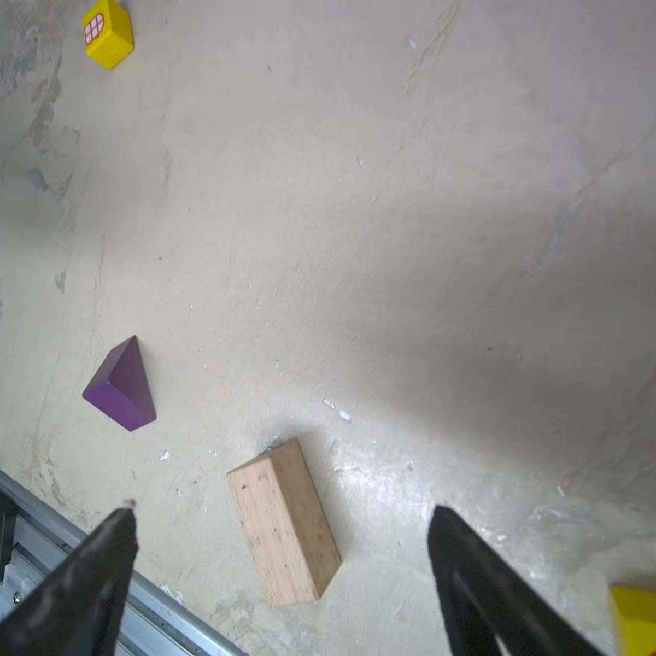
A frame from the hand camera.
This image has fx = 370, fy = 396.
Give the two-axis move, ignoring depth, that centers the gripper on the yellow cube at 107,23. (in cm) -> left by 11.5 centimetres / up by 14.5 centimetres
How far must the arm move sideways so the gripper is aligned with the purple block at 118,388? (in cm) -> left by 10.1 centimetres
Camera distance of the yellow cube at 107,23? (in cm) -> 25.2 centimetres
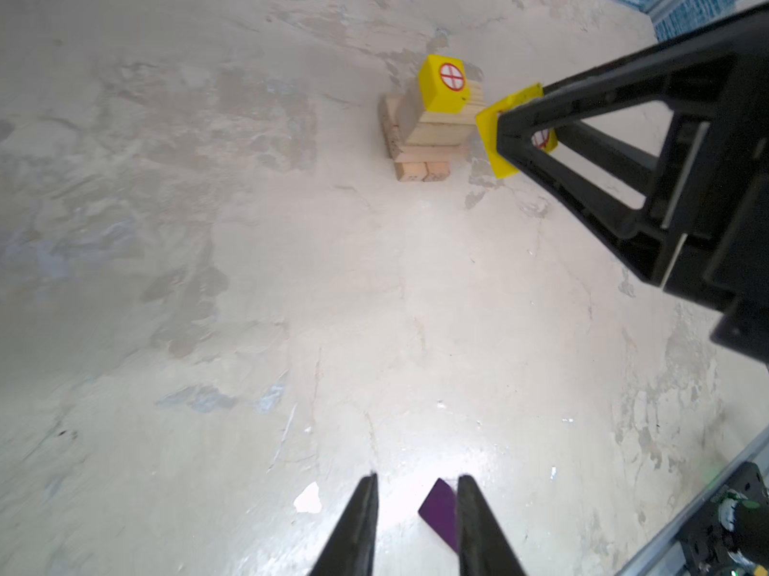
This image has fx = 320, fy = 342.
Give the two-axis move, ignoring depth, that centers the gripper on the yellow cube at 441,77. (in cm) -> right by 2.0 centimetres / up by 10.4 centimetres
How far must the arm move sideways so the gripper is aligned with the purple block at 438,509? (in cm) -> right by 1.7 centimetres
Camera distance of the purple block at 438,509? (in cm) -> 24.9 centimetres
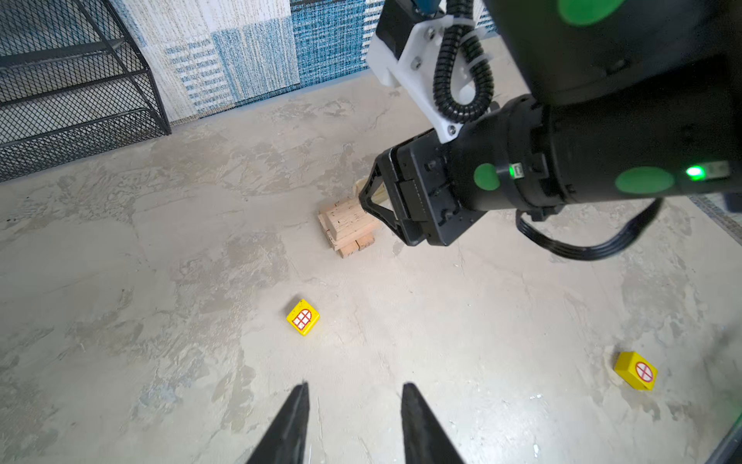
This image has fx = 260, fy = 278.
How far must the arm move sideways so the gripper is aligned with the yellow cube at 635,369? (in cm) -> right by 34.2 centimetres
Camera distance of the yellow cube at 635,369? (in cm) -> 31.6 centimetres
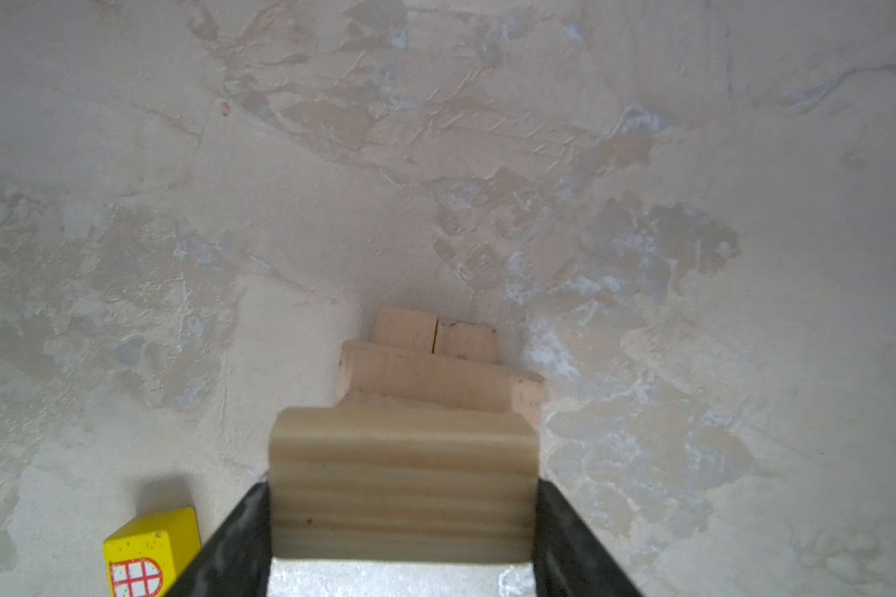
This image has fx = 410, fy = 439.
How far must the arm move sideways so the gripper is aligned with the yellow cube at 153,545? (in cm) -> left by 9.8 centimetres
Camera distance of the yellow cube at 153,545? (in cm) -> 16.3 centimetres
